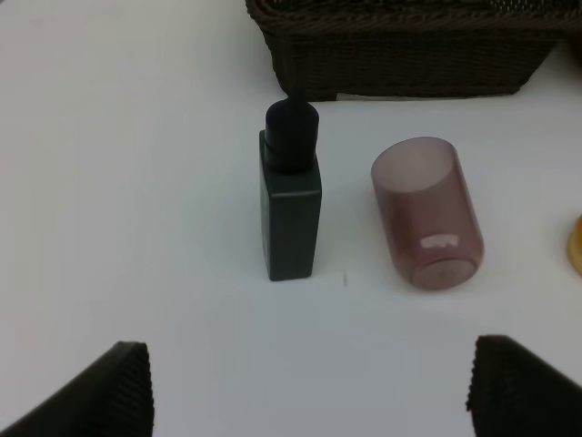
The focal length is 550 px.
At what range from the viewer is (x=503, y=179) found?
1.590 ft

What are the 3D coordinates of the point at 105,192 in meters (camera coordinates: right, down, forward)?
(-0.155, -0.019, 0.466)

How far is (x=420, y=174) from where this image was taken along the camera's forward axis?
0.400 meters

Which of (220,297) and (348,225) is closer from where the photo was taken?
(220,297)

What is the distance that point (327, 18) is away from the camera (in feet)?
1.451

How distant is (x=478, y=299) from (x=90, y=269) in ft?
0.950

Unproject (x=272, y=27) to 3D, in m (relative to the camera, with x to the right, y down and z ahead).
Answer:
(-0.014, -0.151, 0.447)

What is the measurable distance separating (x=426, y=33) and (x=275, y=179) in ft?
0.731

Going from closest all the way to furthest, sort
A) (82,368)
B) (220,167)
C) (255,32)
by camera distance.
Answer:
(82,368)
(220,167)
(255,32)

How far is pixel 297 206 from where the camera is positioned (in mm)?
332

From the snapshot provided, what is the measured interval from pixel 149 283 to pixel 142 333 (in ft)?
0.133

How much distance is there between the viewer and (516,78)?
1.699 feet

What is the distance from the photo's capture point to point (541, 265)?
0.430m

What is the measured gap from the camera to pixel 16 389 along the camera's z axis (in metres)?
0.361

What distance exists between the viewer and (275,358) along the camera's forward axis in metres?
0.377

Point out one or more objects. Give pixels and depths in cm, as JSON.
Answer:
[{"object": "dark brown basket", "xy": [400, 55], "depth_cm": 48.2}, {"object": "dark green pump bottle", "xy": [293, 199], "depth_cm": 32.5}, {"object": "purple cup", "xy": [428, 214], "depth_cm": 38.7}]

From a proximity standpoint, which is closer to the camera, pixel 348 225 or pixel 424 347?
pixel 424 347

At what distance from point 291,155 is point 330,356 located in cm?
14.8
